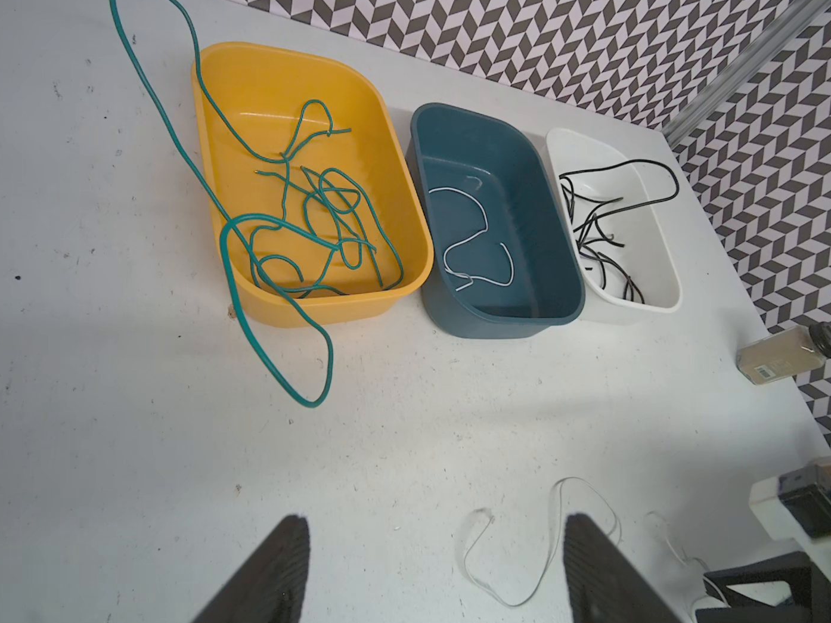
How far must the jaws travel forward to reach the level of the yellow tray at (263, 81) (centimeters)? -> 38.3
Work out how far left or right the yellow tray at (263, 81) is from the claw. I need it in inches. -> 6.2 to the left
